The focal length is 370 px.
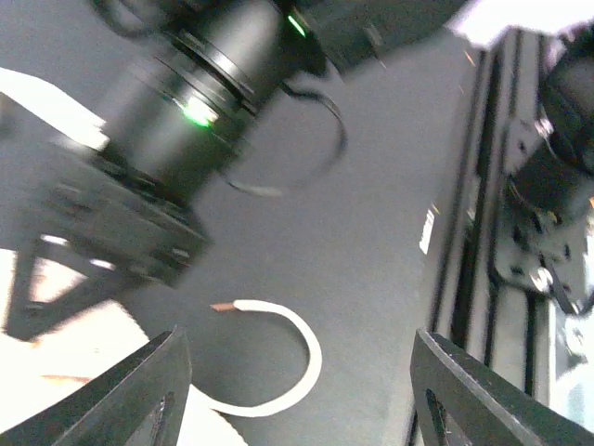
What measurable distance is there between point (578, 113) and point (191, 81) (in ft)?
0.785

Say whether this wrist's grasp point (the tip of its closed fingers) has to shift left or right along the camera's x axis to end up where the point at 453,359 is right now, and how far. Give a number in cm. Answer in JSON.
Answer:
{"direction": "right", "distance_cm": 3.1}

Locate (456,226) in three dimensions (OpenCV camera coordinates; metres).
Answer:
(0.140, 0.000, 0.321)

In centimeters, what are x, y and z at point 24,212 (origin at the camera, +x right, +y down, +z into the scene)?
(-10.7, -0.5, 14.1)

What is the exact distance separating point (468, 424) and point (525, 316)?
0.256 m

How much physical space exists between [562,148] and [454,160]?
11.2 cm

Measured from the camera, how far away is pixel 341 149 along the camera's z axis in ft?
1.185

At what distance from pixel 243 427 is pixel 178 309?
9.2cm

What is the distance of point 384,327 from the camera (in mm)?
267

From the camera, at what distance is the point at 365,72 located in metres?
0.431

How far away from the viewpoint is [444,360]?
0.074 m

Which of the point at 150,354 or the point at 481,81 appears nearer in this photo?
the point at 150,354

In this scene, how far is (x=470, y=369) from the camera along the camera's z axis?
6.9cm

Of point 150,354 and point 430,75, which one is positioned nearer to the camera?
point 150,354

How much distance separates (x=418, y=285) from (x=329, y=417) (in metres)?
0.120

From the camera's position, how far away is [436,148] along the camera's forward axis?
0.370m

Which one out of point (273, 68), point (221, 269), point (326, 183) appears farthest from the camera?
point (326, 183)

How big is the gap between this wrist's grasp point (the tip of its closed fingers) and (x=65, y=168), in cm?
9.9

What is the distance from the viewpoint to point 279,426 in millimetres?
229

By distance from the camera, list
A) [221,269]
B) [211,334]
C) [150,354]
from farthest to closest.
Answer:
[221,269] → [211,334] → [150,354]

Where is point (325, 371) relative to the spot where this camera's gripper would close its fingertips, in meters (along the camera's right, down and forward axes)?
(0.018, 0.066, 0.152)

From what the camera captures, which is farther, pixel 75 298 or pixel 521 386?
pixel 521 386

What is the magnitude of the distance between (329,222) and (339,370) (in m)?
0.121

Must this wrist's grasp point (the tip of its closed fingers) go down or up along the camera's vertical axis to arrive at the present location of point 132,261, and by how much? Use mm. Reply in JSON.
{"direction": "up", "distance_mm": 19}

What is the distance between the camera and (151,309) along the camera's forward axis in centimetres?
26.3

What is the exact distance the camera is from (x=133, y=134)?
0.479ft

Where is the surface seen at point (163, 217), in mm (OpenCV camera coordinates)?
(-50, -3, 137)
